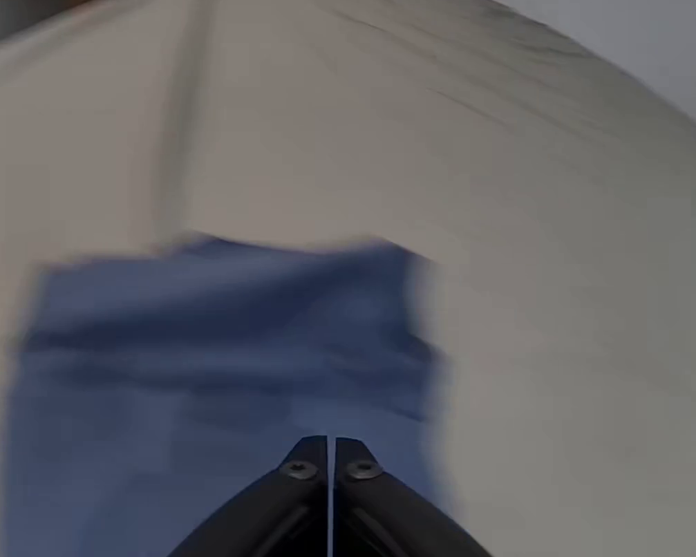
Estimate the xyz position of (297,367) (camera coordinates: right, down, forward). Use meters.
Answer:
(-0.029, 0.051, 0.221)

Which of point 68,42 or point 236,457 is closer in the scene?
point 236,457

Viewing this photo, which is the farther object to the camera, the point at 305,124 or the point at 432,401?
the point at 305,124

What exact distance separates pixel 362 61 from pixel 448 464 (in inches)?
19.10

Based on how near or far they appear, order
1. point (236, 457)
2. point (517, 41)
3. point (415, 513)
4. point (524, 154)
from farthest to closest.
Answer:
point (517, 41), point (524, 154), point (236, 457), point (415, 513)

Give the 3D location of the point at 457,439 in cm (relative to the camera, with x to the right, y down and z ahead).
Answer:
(6.7, 9.8, 22.2)

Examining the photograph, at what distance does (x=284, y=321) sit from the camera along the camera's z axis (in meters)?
0.237

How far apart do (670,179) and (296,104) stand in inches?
26.00

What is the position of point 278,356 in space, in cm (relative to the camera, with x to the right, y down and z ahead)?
(-4.0, 4.5, 22.3)

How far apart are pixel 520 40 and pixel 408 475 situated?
95.1 cm

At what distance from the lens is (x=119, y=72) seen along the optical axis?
0.365 metres

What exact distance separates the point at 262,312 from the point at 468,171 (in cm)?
25.9

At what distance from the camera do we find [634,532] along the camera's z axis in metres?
0.201

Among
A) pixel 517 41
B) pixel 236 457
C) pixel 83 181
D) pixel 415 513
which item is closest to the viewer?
pixel 415 513

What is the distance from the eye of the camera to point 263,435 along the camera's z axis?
19.5 cm

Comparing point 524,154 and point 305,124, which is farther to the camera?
point 524,154

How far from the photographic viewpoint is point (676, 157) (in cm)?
63.3

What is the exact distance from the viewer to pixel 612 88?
2.498 ft

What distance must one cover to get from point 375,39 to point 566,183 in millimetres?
362

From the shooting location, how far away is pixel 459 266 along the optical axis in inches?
11.84

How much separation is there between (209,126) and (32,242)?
0.626ft

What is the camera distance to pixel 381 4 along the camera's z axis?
0.681 metres

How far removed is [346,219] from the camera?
30.4 cm
